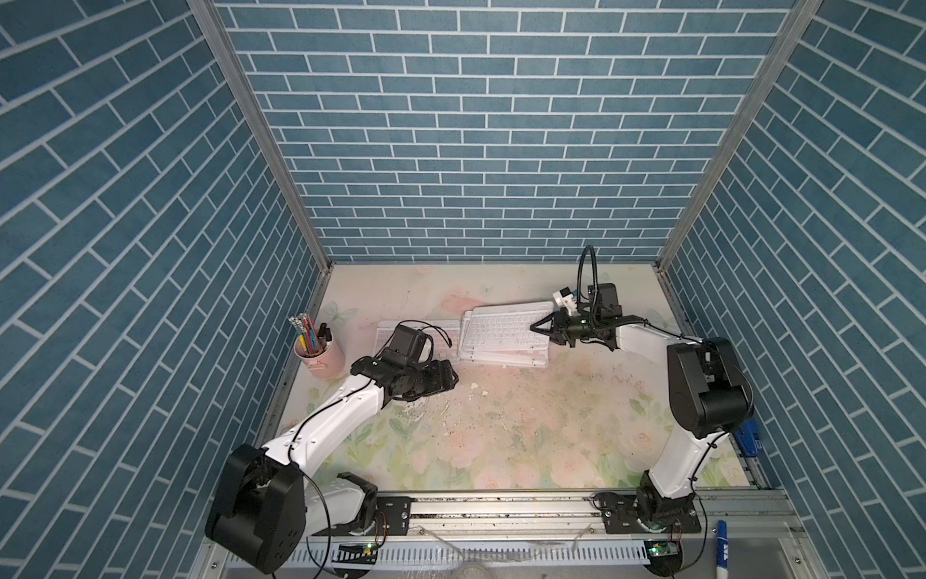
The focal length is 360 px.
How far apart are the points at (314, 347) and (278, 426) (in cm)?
21.4
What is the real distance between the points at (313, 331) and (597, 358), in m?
0.759
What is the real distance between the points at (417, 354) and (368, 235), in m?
0.637
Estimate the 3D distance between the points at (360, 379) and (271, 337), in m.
0.534
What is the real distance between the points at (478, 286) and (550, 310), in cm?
30.1
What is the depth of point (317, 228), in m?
1.161
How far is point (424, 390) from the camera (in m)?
0.743
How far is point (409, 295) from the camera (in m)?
1.147
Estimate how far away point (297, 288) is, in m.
1.108
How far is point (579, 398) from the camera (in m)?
0.931
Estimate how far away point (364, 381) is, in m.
0.568
